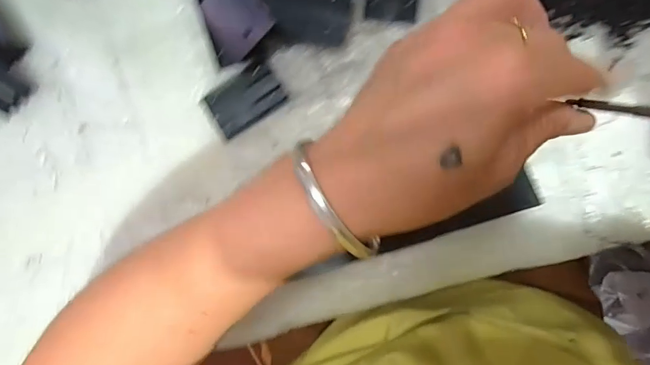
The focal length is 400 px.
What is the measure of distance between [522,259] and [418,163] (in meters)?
0.17

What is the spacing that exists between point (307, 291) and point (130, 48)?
0.21m

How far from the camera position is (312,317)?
0.28m

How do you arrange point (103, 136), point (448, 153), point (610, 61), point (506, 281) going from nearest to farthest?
point (448, 153) → point (610, 61) → point (103, 136) → point (506, 281)

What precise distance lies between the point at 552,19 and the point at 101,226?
0.34 m

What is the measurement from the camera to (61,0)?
287mm

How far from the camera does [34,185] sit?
0.991ft

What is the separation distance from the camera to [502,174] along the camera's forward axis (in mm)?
155

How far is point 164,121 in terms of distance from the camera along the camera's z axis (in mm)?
286

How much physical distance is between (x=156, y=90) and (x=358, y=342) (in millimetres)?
244

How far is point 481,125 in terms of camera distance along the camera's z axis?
0.438ft

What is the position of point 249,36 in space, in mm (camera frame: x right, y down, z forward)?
(-48, -91, 252)

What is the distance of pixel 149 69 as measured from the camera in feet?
0.93

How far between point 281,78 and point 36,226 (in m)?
0.22

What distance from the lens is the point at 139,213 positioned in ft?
0.96

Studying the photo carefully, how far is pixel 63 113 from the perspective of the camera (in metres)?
0.30

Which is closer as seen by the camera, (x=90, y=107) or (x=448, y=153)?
(x=448, y=153)

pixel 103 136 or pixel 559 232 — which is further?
pixel 103 136

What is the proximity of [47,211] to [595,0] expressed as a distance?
1.306ft

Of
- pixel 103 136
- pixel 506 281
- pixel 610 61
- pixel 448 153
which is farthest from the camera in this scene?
pixel 506 281

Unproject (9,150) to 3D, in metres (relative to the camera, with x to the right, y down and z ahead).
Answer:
(-0.236, -0.024, 0.301)

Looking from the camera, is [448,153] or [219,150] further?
[219,150]

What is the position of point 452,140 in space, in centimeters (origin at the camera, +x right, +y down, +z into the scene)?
(4.3, -1.4, 13.7)
